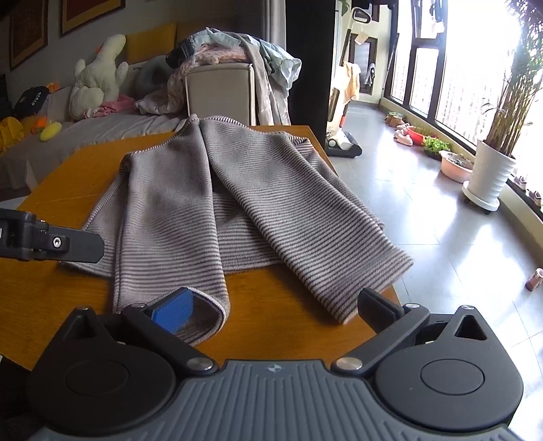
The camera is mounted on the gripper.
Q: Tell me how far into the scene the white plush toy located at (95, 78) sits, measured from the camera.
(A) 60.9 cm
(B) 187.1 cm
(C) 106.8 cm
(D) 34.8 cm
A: C
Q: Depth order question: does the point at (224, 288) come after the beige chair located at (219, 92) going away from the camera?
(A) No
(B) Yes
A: A
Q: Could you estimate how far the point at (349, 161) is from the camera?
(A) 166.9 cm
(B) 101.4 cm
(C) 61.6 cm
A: A
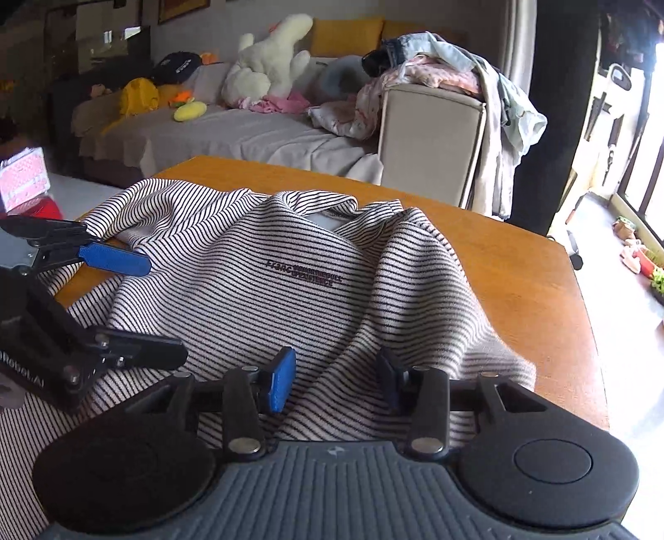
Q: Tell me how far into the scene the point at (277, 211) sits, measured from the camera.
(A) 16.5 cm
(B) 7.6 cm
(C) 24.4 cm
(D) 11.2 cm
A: C
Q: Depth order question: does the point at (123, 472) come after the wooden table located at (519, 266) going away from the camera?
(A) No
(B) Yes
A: A
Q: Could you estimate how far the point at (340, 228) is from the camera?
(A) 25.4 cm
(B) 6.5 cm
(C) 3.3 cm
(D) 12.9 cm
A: A
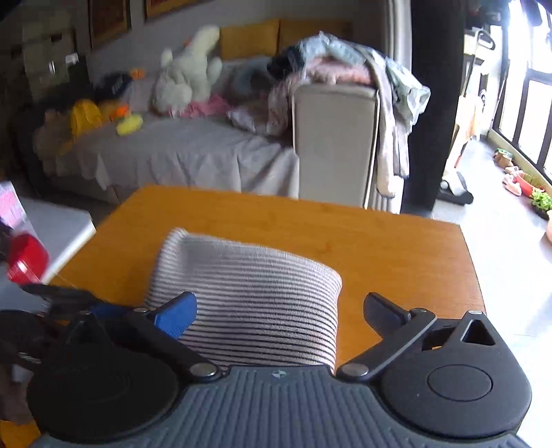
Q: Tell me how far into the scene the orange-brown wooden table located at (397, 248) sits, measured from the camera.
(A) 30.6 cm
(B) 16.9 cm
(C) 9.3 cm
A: A
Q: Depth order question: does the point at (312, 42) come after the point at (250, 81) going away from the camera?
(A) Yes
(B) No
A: B
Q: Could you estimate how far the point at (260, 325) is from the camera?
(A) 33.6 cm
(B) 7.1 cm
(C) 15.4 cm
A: C
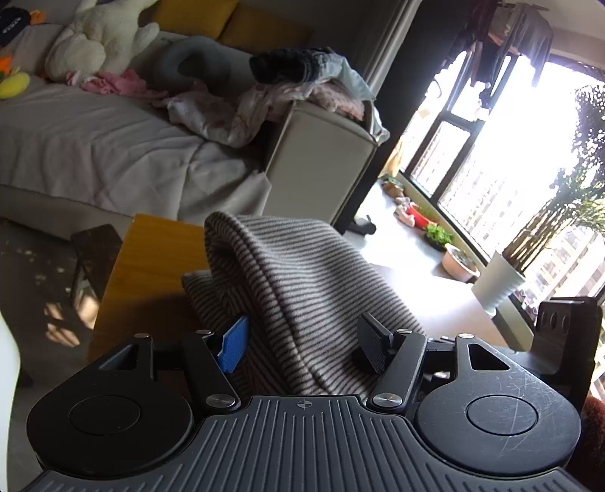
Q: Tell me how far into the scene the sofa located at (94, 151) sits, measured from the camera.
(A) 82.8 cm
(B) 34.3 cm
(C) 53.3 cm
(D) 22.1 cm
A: C
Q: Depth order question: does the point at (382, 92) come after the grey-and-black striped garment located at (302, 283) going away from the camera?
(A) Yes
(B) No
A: A
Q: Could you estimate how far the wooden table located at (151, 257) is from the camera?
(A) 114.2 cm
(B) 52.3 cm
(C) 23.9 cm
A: C
